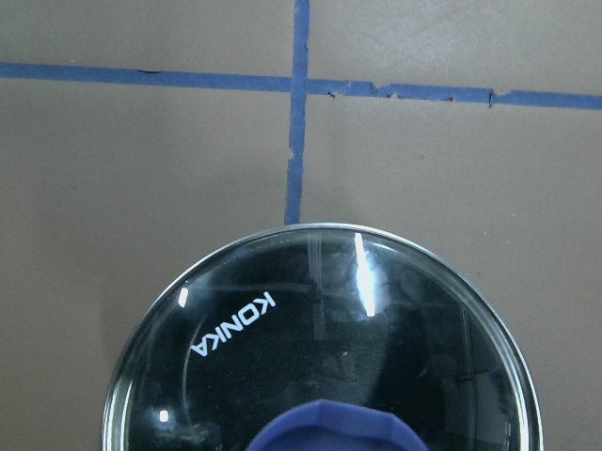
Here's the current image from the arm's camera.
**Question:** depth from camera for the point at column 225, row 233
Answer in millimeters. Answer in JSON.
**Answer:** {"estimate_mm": 273}

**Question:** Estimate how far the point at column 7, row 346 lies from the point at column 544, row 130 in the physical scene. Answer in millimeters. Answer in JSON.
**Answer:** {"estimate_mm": 362}

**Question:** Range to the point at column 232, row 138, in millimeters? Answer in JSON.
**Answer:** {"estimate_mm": 277}

